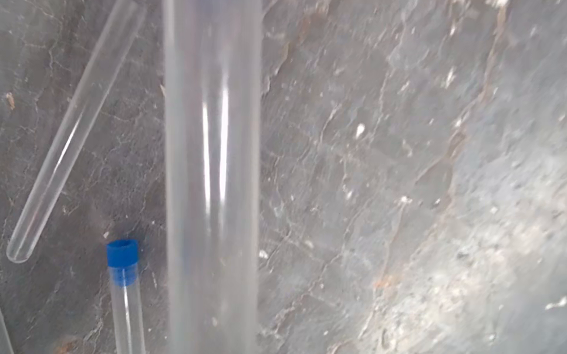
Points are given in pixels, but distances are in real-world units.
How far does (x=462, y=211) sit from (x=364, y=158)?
45 mm

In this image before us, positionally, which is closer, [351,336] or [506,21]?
[506,21]

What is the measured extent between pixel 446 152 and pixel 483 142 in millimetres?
14

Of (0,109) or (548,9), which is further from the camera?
(0,109)

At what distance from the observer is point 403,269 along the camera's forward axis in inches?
7.55

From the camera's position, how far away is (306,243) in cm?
19.4

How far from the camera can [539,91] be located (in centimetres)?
17.9

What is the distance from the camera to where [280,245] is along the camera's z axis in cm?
19.5

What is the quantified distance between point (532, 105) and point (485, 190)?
0.036 m

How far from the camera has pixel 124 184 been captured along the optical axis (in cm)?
19.7

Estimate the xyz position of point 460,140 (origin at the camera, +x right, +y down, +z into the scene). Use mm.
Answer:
(72, -15, 184)

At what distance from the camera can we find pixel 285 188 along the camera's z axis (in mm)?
191

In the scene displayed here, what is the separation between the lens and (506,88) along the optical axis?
18.0cm

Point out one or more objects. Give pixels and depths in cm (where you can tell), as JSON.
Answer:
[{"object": "stoppered test tube", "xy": [210, 160]}, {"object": "capped tube", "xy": [128, 313], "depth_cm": 20.3}]

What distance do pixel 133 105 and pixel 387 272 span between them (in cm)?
14.3

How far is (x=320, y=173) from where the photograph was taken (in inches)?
7.45

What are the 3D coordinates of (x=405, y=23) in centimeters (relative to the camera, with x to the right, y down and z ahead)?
(4.9, -6.1, 17.9)
